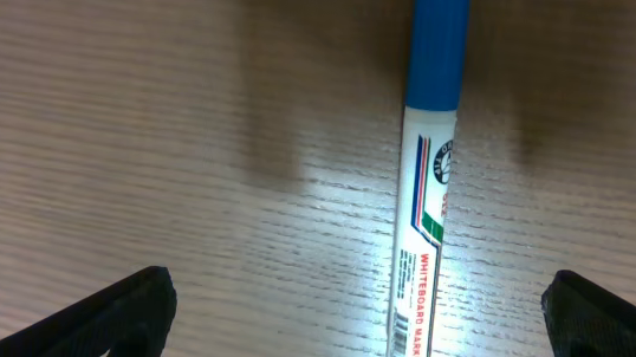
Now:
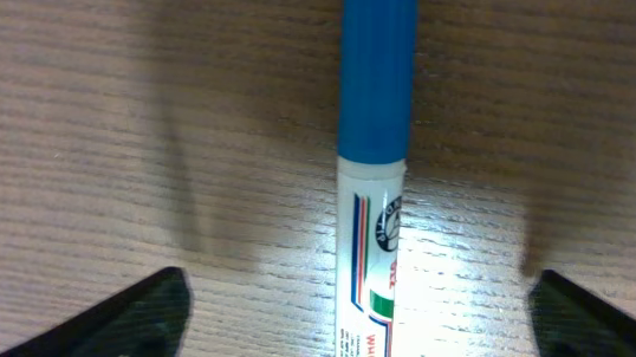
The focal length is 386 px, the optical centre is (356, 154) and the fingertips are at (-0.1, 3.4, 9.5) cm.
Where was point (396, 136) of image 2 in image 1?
[451, 92]
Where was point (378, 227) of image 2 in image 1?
[436, 162]
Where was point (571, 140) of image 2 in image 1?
[583, 103]
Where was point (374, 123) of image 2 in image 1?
[435, 80]
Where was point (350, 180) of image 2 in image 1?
[415, 124]
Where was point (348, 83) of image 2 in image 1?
[417, 51]
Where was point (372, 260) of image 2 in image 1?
[429, 191]
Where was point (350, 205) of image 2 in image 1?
[415, 143]
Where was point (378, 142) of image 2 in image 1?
[438, 96]
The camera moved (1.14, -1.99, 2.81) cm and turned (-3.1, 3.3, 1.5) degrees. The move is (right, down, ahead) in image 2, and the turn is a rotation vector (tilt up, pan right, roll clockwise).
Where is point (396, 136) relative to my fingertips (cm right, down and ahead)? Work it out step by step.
Match in image 1: (451, 92)
Lens distortion: small
With the camera's turn undone = (451, 92) rotated by (3.1, -3.3, -1.5) degrees = (427, 69)
Disparity in y = 69 - 136 = -67 px
Pixels from centre = 69 - 154 = -85 px
Depth = (focal length * move down - pixels from centre * move ahead) / disparity = (386 * (-1.99) - (-85) * 2.81) / (-67) = (-768.14 - (-238.85)) / (-67) = -529.29 / (-67) = 7.9 cm
Right of the camera = (x - centre x) * depth / focal length = (396 - 356) * 7.9 / 386 = 0.8 cm
Down from the camera = (y - centre y) * depth / focal length = (136 - 154) * 7.9 / 386 = -0.4 cm
Offset = (right, down, depth) - fingertips = (0.8, -0.4, 7.9) - (-0.1, 3.4, 9.5) = (0.9, -3.8, -1.6) cm
Is that point where the fingertips would close? no
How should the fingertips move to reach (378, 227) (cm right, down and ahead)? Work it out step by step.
Match in image 1: (436, 162)
Lens distortion: small
With the camera's turn undone = (436, 162) rotated by (3.1, -3.3, -1.5) degrees = (413, 139)
Disparity in y = 139 - 227 = -88 px
Pixels from centre = 139 - 154 = -15 px
Depth = (focal length * move down - pixels from centre * move ahead) / disparity = (386 * (-1.99) - (-15) * 2.81) / (-88) = (-768.14 - (-42.15)) / (-88) = -725.99 / (-88) = 8.2 cm
Right of the camera = (x - centre x) * depth / focal length = (378 - 356) * 8.2 / 386 = 0.5 cm
Down from the camera = (y - centre y) * depth / focal length = (227 - 154) * 8.2 / 386 = 1.6 cm
Offset = (right, down, depth) - fingertips = (0.5, 1.6, 8.2) - (-0.1, 3.4, 9.5) = (0.6, -1.8, -1.3) cm
Is that point where the fingertips would close? no
